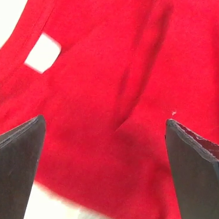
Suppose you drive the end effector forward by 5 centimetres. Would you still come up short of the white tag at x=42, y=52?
yes
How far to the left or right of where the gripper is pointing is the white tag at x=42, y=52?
left: 6.9 centimetres
